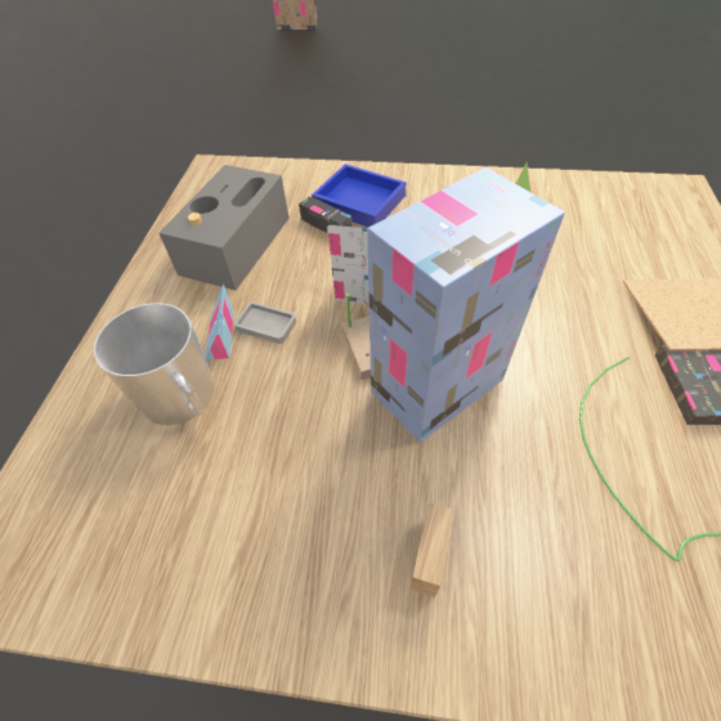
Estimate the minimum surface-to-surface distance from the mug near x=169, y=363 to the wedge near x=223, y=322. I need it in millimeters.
9 millimeters
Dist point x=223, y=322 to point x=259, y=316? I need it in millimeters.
64 millimeters
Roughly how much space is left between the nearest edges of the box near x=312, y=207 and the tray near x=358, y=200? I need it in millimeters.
10 millimeters
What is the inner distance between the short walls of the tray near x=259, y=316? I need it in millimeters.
64 millimeters
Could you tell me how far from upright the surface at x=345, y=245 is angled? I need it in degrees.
0 degrees
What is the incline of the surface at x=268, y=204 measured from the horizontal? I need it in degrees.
89 degrees
